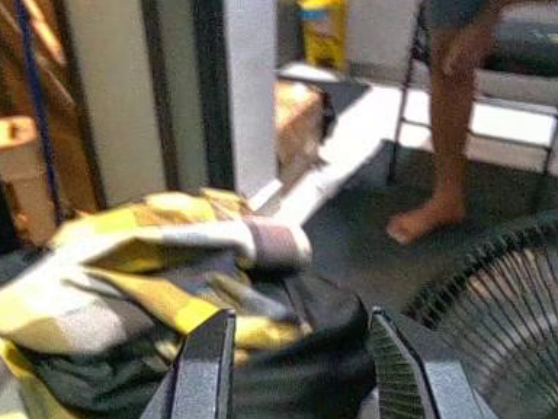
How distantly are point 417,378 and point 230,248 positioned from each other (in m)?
0.368

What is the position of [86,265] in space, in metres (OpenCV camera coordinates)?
(-0.131, 0.038, 0.393)

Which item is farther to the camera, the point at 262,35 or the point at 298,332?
the point at 262,35

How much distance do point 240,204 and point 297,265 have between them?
10.3 centimetres

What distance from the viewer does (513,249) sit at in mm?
468

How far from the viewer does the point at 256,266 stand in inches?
18.32

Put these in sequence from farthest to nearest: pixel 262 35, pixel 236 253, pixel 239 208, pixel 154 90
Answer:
pixel 262 35 > pixel 154 90 > pixel 239 208 > pixel 236 253

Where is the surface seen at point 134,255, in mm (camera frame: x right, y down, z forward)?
(-104, 33, 417)

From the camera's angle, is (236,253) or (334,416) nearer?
(334,416)

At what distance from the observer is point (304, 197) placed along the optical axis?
164.5cm

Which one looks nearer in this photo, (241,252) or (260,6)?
(241,252)

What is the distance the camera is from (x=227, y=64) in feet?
4.010

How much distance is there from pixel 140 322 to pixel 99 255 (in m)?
0.055

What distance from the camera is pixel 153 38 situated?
1.050 m

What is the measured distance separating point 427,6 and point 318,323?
44.27 inches

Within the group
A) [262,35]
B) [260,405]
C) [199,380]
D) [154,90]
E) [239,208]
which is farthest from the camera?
[262,35]

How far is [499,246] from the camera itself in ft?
1.546

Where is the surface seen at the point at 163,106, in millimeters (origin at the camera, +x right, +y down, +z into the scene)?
(-218, -190, 1111)

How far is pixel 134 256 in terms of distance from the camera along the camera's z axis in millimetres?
417

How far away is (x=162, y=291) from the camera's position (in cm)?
38.9

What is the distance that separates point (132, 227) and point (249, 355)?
0.155 metres

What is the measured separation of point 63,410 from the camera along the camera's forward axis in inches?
14.46

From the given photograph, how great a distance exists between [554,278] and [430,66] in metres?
1.021
